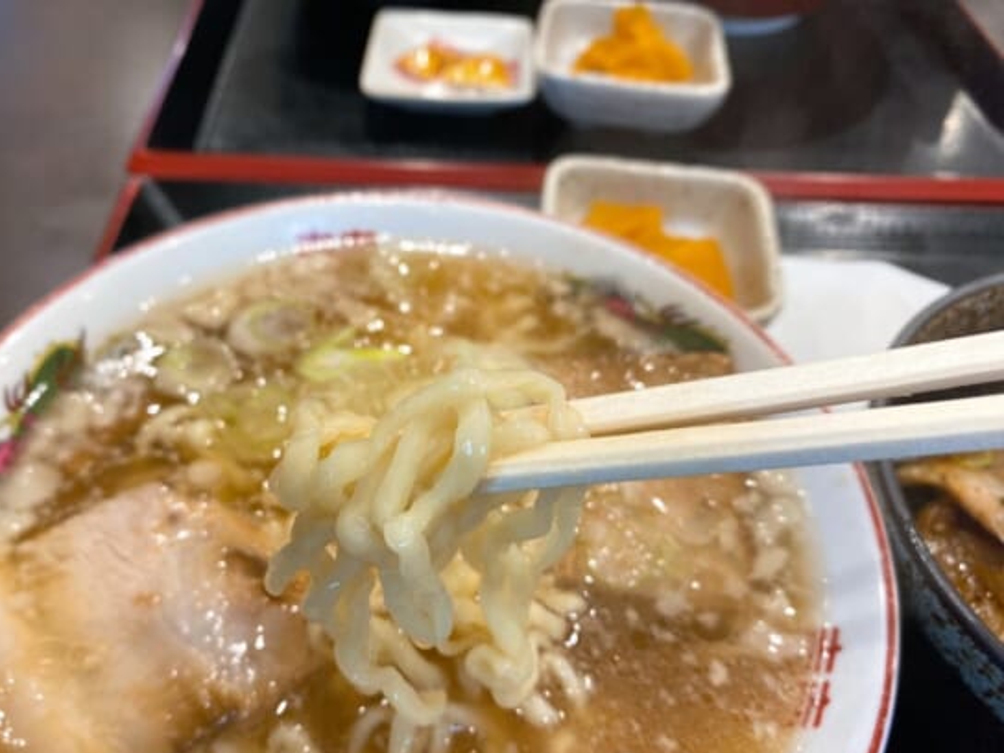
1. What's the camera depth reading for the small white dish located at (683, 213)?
45.1 centimetres
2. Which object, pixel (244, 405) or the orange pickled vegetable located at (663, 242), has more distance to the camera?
the orange pickled vegetable located at (663, 242)
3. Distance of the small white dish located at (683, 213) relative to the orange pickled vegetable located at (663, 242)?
2.6 centimetres
